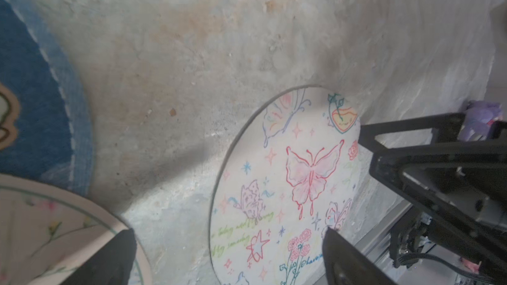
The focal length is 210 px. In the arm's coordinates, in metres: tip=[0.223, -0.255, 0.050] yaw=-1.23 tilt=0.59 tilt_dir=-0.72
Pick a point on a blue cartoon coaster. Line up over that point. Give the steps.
Blue cartoon coaster: pixel (17, 129)
Where the gripper would land: (200, 190)
Offset right in the image ≈ -0.076 m
Offset up in the image ≈ 0.047 m
Image right, in the arm's axes = (cos(yaw), sin(yaw)) = (cos(-1.23), sin(-1.23)) = (0.334, -0.942)
Image up, in the arm's axes = (-sin(yaw), cos(yaw)) = (0.942, 0.334)
Move = offset right · image right + offset up · image up = -0.076 · (0.334, -0.942) + 0.047 · (0.942, 0.334) = (0.019, 0.087) m
New position = tip + move = (0.223, -0.255) + (0.019, 0.087) = (0.242, -0.168) m
Length of the move = √(0.019² + 0.087²) = 0.089 m
Lined up before moving (within 0.02 m)? 0.089 ≥ 0.02, so no
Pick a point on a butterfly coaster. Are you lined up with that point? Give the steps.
Butterfly coaster: pixel (290, 173)
Where the gripper would land: (200, 190)
Offset right in the image ≈ 0.077 m
Offset up in the image ≈ -0.007 m, after correcting for the viewing angle (in raw pixels, the point is above the landing spot)
Image right, in the arm's axes = (cos(yaw), sin(yaw)) = (cos(-1.23), sin(-1.23)) = (0.334, -0.942)
Image up, in the arm's axes = (-sin(yaw), cos(yaw)) = (0.942, 0.334)
Move = offset right · image right + offset up · image up = 0.077 · (0.334, -0.942) + (-0.007) · (0.942, 0.334) = (0.019, -0.075) m
New position = tip + move = (0.223, -0.255) + (0.019, -0.075) = (0.242, -0.330) m
Length of the move = √(0.019² + (-0.075)²) = 0.077 m
Lined up (within 0.02 m)? 0.077 ≥ 0.02, so no
